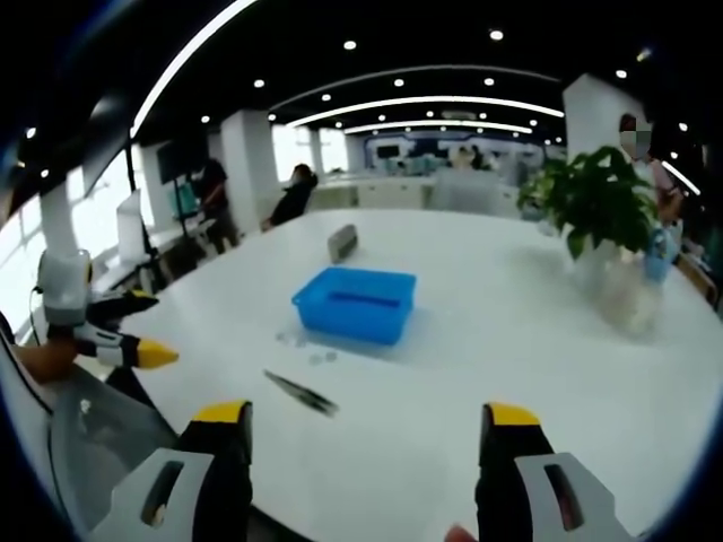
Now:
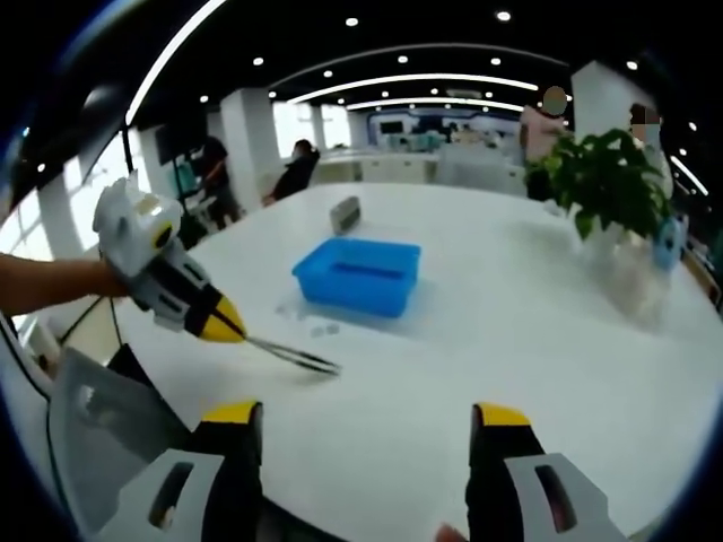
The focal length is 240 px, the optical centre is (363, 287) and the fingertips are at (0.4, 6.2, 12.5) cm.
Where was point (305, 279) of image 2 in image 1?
[304, 308]
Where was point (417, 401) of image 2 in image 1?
[414, 423]
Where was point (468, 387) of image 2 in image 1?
[463, 408]
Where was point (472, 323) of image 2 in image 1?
[466, 347]
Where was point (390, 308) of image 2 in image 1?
[386, 336]
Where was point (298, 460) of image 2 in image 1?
[298, 479]
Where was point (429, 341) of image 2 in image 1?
[424, 366]
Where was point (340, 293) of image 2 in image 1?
[338, 321]
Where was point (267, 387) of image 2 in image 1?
[265, 410]
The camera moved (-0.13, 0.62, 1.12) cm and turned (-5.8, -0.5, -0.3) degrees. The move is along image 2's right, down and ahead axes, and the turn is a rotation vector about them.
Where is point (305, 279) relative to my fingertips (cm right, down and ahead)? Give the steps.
Match in image 1: (304, 308)
Lens distortion: small
With the camera's turn undone = (304, 308) rotated by (5.8, 0.5, 0.3) degrees = (306, 283)
Parallax in y = 283 - 279 = 4 px, too small to triangulate
Estimated depth ~ 34.7 cm
Right of the camera ~ -8.6 cm
Down from the camera ~ -1.2 cm
Offset = (right, down, depth) - fingertips = (-8.6, -1.2, 34.7) - (0.4, 6.2, 12.5) = (-9.0, -7.4, 22.2) cm
Is that point where the fingertips would close? no
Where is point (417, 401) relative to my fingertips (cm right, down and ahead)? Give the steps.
Match in image 1: (414, 423)
Lens distortion: too large to triangulate
Estimated depth ~ 21.7 cm
Right of the camera ~ 5.4 cm
Down from the camera ~ 11.4 cm
Offset = (right, down, depth) - fingertips = (5.4, 11.4, 21.7) - (0.4, 6.2, 12.5) = (5.0, 5.2, 9.2) cm
Is that point where the fingertips would close? no
